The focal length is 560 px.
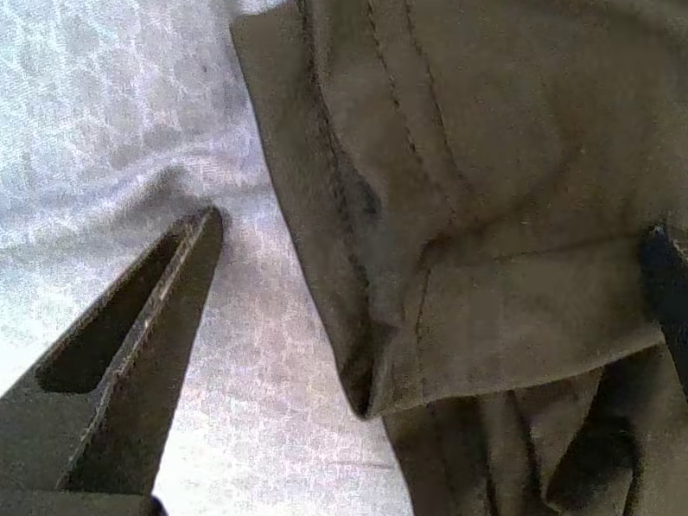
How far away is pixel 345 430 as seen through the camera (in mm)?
144

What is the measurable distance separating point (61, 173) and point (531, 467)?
0.107 meters

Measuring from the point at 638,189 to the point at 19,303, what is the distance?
0.124 metres

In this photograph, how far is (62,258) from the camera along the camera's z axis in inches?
4.75

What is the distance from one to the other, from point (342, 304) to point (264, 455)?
0.067 m

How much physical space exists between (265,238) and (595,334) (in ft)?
0.239

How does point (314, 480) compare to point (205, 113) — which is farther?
point (314, 480)

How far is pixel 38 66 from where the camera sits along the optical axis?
107 millimetres

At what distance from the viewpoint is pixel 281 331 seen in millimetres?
136

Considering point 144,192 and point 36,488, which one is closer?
point 36,488

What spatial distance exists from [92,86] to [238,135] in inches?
1.10

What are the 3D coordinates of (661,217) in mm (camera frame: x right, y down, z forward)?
(53, -7, 89)

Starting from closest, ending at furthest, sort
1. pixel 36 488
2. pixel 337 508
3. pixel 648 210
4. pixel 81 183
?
1. pixel 36 488
2. pixel 648 210
3. pixel 81 183
4. pixel 337 508

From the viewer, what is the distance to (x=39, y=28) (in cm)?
10.4

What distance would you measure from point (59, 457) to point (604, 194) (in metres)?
0.081

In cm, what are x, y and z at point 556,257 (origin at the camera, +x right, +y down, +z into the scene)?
(3.5, 0.0, 8.9)

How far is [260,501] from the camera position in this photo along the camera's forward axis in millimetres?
148

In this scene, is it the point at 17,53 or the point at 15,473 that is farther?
the point at 17,53

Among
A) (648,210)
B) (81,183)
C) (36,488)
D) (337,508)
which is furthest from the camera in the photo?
(337,508)

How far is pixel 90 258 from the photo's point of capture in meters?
0.122

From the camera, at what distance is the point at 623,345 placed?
88 millimetres

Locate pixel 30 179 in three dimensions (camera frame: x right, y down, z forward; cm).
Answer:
(-6.2, -1.5, 11.4)

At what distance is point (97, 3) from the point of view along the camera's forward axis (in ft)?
0.338
